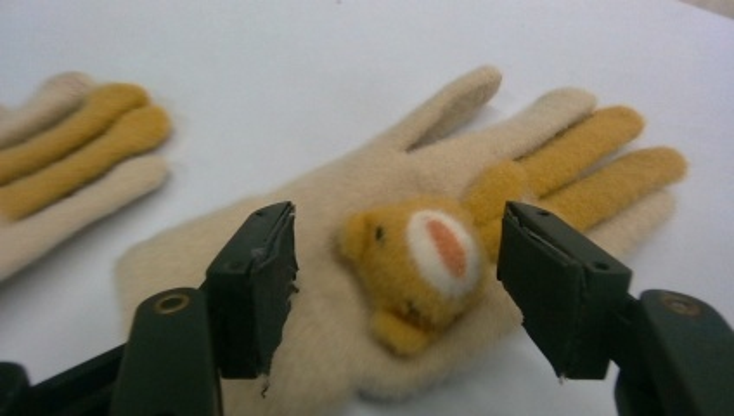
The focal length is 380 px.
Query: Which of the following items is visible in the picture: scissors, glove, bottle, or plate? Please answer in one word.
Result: Glove
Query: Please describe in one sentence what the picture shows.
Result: The picture shows a pair of dark gripper jaws positioned over a beige and mustard-yellow knitted glove decorated with a plush animal head, with part of a similar glove to the left on a white surface.
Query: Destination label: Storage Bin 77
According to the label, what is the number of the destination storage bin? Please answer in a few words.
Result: Storage Bin 77
Query: Give me the range from the camera to point (390, 255). Measure in mm. Answer in JSON.
Result: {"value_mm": 102}
